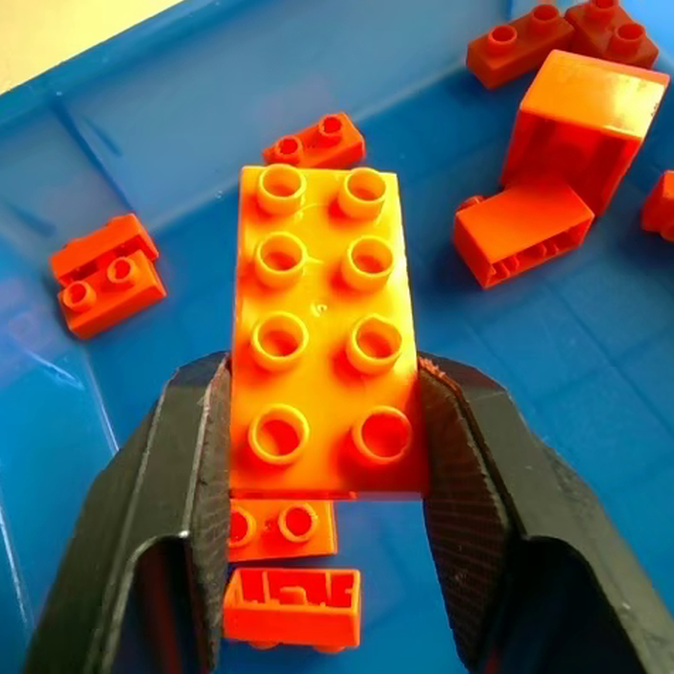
[request] How wide is the flat orange eight-stud toy brick, for grasping purposes?
Options: 1.6 centimetres | 3.0 centimetres
[reply] 3.0 centimetres
[request] What's the depth to the flat orange eight-stud toy brick?
Options: 9.4 centimetres | 14.7 centimetres
[reply] 9.4 centimetres
